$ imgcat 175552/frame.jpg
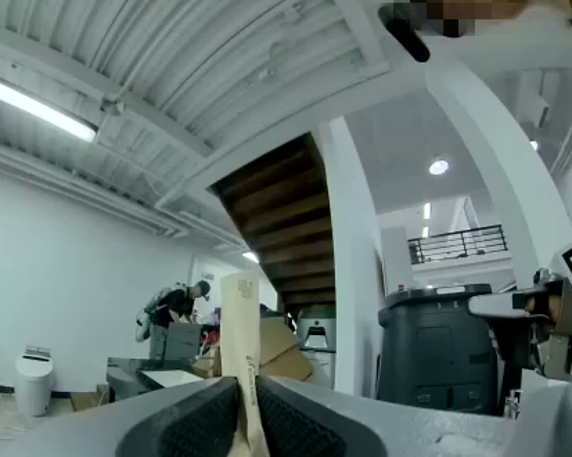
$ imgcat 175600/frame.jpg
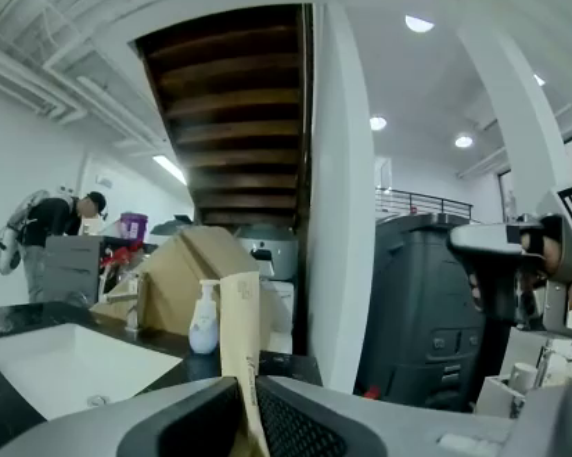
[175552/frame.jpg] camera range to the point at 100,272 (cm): 212
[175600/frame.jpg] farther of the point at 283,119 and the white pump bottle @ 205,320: point at 283,119
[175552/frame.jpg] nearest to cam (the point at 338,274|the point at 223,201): point at 338,274
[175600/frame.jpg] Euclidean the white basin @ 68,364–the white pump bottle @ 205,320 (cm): 39
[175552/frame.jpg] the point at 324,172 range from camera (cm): 214
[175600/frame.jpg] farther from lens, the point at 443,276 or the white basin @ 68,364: point at 443,276
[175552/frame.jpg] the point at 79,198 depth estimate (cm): 201
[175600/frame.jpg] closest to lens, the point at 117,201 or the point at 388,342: point at 388,342
